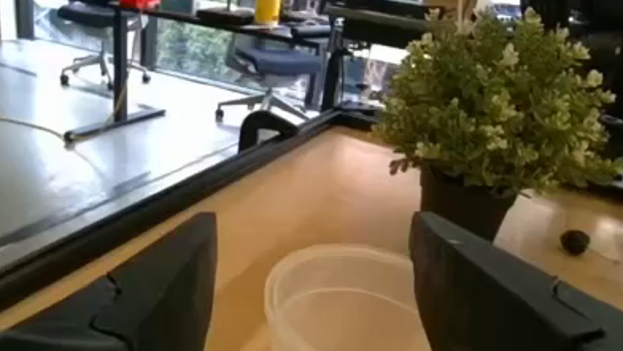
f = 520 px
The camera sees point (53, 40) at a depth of 4.21 meters.
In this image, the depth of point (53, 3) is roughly 4.09 meters.
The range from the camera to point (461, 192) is 0.45 meters.
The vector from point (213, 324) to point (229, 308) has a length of 0.02 meters.
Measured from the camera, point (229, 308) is 0.37 meters away.
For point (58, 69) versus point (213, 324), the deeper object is point (58, 69).
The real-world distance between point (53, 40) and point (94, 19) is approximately 0.98 meters.
